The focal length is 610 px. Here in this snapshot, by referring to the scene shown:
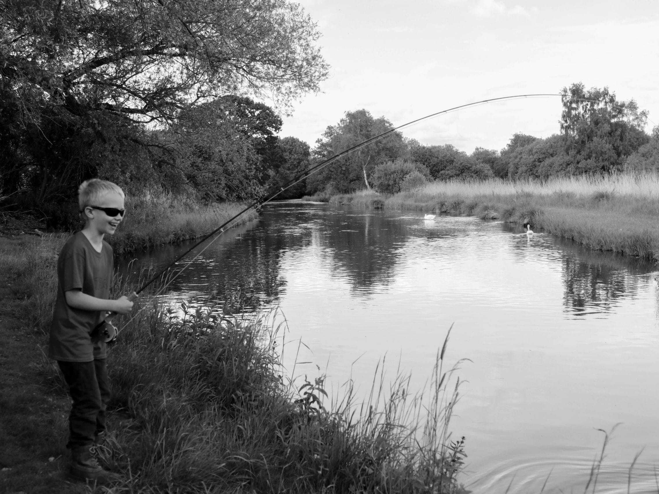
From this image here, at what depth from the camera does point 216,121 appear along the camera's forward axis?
15.1 meters

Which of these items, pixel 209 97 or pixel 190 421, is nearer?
pixel 190 421

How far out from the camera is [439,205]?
3699cm

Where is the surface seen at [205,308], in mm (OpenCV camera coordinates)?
(-1842, 921, 9078)

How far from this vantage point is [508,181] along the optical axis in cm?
4296

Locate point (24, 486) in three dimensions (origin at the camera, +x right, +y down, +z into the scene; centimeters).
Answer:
(-155, 121, 311)

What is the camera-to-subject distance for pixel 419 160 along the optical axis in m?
71.6

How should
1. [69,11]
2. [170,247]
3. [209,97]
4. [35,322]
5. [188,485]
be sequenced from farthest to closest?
[170,247], [209,97], [69,11], [35,322], [188,485]

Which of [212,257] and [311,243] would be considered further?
[311,243]

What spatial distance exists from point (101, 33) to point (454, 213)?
994 inches

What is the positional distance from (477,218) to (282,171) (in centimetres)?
3384

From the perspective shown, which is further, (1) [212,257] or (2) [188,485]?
(1) [212,257]

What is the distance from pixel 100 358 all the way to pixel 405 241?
17.4 m

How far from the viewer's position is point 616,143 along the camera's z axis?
46.2 metres

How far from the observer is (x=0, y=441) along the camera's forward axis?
11.6 feet

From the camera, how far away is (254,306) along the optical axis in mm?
9771

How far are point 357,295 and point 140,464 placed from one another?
7.79 m

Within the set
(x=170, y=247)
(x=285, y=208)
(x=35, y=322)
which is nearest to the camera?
(x=35, y=322)

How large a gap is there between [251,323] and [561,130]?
48.7 m

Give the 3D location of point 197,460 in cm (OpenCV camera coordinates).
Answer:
(-72, 117, 333)

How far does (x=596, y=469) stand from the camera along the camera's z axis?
4236 mm

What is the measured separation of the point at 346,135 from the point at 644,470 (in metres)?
62.9

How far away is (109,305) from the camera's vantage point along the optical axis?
319 cm
